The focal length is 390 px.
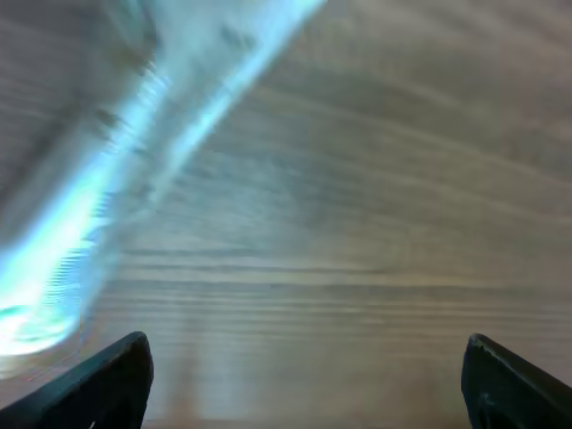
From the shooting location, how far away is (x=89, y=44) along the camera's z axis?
5.20 inches

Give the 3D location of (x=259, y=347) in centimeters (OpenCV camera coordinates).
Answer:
(-1.6, 8.2, 24.1)

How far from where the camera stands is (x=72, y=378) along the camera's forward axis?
71 millimetres

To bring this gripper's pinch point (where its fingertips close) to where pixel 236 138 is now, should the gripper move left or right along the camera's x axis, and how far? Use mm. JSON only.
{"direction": "left", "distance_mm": 24}

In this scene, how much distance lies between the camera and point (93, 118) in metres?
0.148

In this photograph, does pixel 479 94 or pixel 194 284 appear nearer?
pixel 479 94

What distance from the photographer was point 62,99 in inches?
5.63

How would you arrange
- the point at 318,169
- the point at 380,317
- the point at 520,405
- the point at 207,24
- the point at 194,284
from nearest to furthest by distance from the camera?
the point at 520,405 → the point at 207,24 → the point at 318,169 → the point at 194,284 → the point at 380,317

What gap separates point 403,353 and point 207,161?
0.186 metres

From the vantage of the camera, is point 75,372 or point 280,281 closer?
point 75,372

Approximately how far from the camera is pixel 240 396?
27.5 centimetres

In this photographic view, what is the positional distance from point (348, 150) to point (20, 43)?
0.400 ft

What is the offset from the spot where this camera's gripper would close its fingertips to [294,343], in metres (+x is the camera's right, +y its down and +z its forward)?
(0.001, 0.046, 0.146)

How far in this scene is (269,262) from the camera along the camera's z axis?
19.8 centimetres

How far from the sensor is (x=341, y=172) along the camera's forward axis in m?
0.168

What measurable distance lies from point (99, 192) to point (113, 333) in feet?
0.319

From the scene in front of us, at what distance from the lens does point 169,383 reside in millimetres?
258

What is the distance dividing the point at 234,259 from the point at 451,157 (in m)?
0.113

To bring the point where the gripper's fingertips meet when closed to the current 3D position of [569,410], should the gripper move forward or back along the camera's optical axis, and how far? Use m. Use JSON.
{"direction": "back", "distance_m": 0.038}

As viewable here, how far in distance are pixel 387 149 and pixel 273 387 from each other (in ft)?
0.629

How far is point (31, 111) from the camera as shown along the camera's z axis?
0.475ft

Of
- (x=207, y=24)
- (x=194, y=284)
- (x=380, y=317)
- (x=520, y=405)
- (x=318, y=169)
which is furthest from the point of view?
(x=380, y=317)

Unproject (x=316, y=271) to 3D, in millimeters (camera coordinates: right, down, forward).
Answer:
(16, 30, 204)

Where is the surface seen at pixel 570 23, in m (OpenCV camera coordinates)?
(0.104, -0.070, 0.135)

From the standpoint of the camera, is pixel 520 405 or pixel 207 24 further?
pixel 207 24

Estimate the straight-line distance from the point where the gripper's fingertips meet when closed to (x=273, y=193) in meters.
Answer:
0.090

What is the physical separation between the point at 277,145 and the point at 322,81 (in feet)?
0.103
